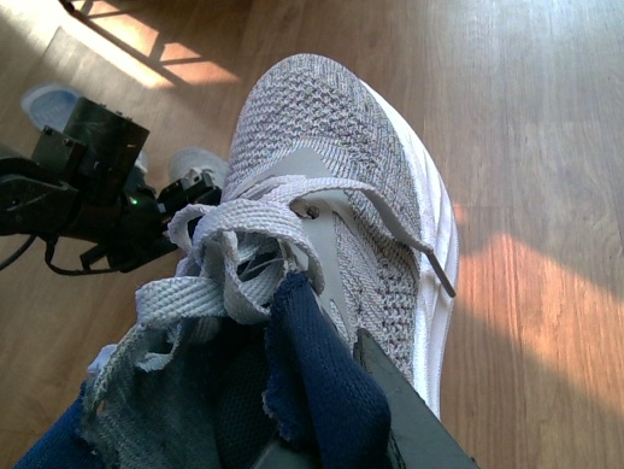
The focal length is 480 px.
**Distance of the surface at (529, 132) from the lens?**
63.8 centimetres

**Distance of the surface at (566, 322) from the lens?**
52.3 centimetres

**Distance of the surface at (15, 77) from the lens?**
99.4 centimetres

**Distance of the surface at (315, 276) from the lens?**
10.2 centimetres

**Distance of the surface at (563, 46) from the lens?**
69.3 centimetres

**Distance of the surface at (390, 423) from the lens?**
6.5 centimetres

